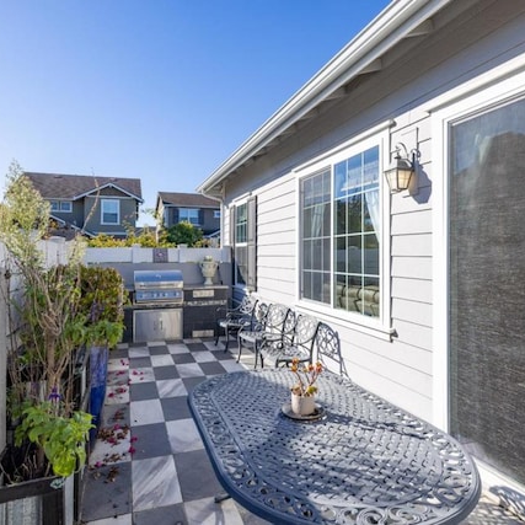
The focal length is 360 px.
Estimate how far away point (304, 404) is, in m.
1.940
